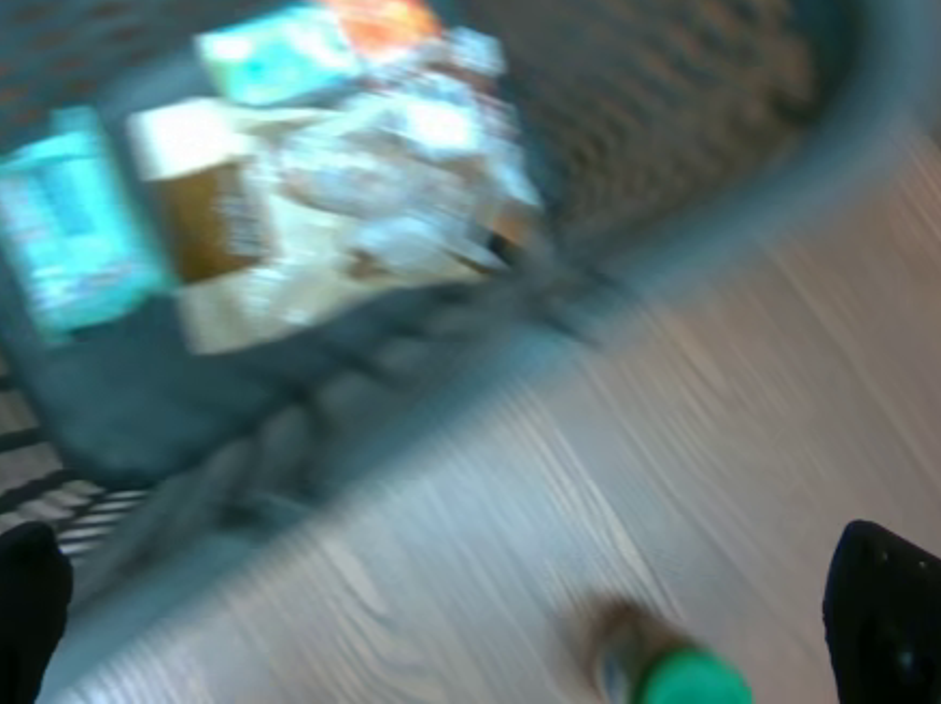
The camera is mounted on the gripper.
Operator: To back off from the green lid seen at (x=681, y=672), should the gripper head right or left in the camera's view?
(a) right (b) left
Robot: (b)
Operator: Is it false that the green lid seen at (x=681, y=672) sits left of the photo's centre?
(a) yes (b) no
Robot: (a)
